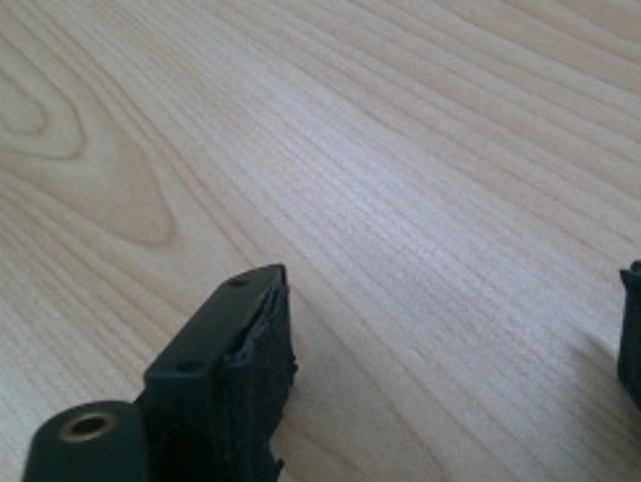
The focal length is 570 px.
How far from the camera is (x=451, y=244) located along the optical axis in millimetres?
120

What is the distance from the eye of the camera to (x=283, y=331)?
0.089 meters

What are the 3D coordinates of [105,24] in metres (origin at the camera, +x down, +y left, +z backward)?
(-0.061, 0.060, -0.175)

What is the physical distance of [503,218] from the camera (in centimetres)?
12.2

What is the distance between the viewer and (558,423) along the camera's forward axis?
97 mm

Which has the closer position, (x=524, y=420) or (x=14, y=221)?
(x=524, y=420)

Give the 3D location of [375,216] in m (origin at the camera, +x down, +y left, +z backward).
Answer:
(-0.005, -0.013, -0.127)

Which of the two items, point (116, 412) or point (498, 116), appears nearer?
point (116, 412)

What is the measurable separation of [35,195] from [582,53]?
0.142 m

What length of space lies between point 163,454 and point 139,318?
60mm

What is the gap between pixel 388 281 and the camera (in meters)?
0.118

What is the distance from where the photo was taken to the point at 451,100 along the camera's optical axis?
14.4 centimetres

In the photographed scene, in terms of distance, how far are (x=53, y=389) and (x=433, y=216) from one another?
8.3 cm

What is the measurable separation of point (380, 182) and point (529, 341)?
5.0 centimetres

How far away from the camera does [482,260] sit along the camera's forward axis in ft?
0.384

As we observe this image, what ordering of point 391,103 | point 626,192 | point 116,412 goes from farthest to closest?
point 391,103 > point 626,192 > point 116,412

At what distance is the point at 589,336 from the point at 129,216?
0.103 metres

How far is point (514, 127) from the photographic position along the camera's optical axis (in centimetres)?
13.6

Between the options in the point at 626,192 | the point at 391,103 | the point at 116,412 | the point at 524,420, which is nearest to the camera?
the point at 116,412

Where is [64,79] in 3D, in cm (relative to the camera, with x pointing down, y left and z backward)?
(-4.2, 6.7, -16.4)

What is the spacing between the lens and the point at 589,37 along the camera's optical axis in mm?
151

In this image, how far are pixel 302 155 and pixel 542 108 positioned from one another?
0.061 metres

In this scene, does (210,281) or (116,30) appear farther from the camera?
(116,30)
